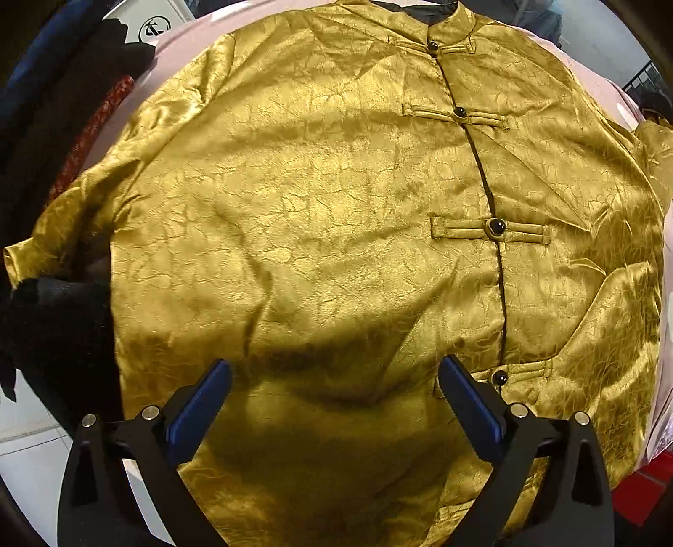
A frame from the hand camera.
**Question:** Calculate the distance from the point at column 184, row 409 to the point at column 366, row 431. Report lengths in inches. A rough figure will do. Just the number.
**Answer:** 4

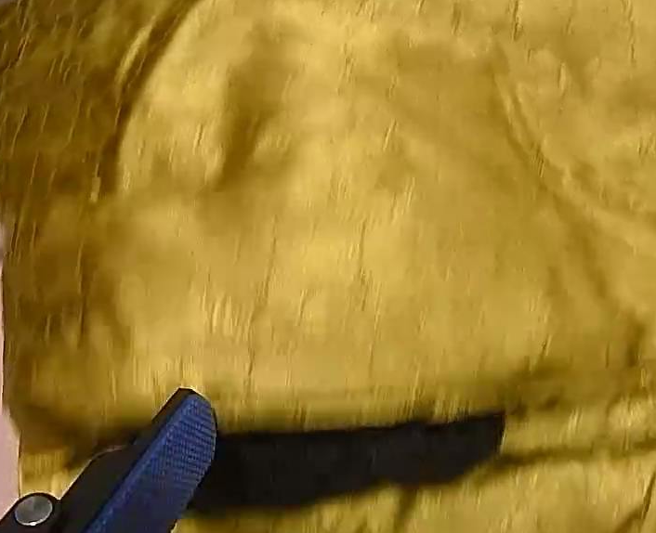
**Question:** Calculate the distance from the point at column 606, row 31 to the point at column 85, row 409. Report lengths in inches. A rough figure will do. Just the number.
**Answer:** 9

